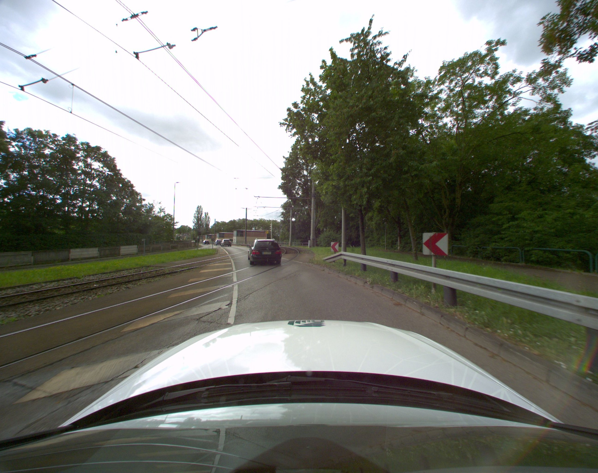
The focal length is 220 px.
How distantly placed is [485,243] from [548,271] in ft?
19.9

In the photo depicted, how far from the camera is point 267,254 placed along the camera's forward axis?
468 inches

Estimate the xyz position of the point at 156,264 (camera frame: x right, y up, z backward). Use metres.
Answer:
(-8.46, -1.68, -12.87)

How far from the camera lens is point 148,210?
29.1 metres

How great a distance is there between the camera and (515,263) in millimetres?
11484

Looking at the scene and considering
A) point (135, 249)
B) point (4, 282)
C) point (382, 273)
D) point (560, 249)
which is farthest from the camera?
point (135, 249)

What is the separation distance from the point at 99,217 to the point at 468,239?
3141cm

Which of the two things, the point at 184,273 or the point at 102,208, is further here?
the point at 102,208

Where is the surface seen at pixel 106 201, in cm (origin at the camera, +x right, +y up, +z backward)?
(-1757, 291, -1997)

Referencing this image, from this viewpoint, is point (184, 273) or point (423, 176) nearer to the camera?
point (184, 273)

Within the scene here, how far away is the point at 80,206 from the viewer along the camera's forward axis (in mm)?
19940

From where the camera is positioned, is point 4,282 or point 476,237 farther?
point 476,237

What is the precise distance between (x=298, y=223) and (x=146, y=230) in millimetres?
28172

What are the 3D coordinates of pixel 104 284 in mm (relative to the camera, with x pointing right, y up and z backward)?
(-6736, -1656, -7593)

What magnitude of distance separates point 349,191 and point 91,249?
21548 mm

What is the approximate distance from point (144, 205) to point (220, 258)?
56.8 ft

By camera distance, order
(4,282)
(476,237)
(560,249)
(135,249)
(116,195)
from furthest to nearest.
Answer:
(135,249), (116,195), (476,237), (560,249), (4,282)

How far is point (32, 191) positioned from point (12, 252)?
567 centimetres

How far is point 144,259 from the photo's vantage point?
13286mm

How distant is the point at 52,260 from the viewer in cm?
1590

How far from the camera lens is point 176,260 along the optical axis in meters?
15.0

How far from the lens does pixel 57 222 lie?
17.3 meters

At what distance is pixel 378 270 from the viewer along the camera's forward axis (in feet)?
25.0
